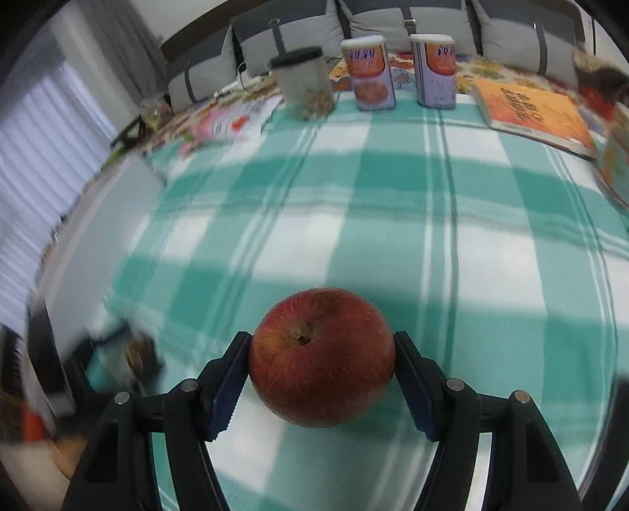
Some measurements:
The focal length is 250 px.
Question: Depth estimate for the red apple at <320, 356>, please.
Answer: 0.074 m

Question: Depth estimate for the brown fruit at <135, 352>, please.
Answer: 0.192 m

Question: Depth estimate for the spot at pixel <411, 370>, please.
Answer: 0.076 m

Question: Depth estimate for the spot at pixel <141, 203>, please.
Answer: 0.365 m

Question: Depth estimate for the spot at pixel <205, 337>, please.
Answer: 0.195 m

